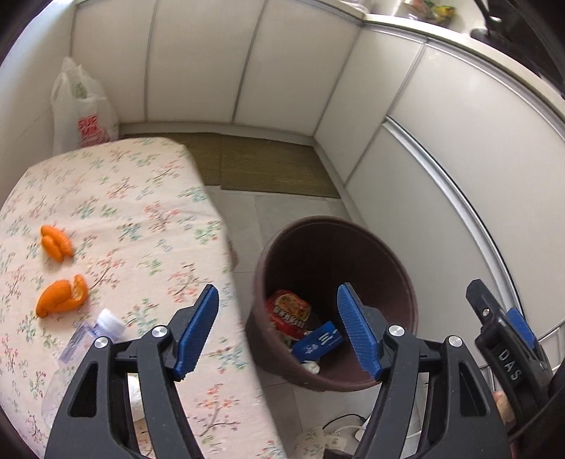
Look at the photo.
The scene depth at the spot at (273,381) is 0.41 m.
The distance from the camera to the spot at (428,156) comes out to 0.43 m.
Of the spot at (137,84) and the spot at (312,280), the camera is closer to the spot at (312,280).
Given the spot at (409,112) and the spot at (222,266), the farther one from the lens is the spot at (409,112).
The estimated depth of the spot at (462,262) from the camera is 0.35 m.
